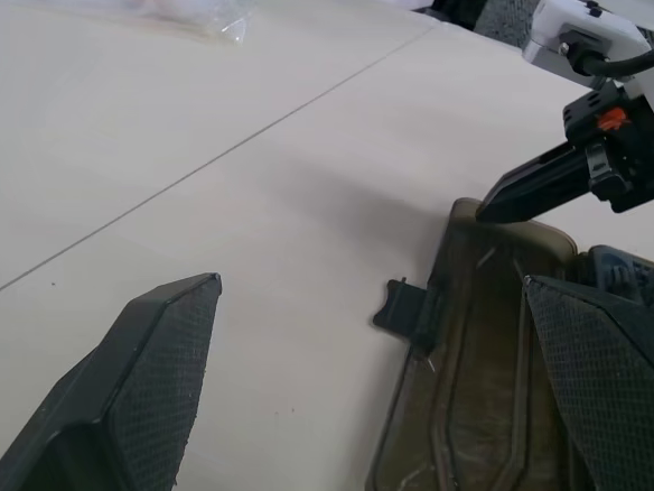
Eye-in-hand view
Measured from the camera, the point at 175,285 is 8.9 cm away.
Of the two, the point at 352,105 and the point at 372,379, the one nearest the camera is the point at 372,379.
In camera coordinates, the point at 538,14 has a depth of 20.2 cm.
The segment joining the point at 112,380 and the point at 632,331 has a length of 7.8 cm.
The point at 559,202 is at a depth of 24.1 cm.
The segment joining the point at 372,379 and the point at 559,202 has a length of 14.5 cm.
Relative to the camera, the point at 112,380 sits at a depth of 6.0 cm.
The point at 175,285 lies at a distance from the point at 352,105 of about 32.8 cm.
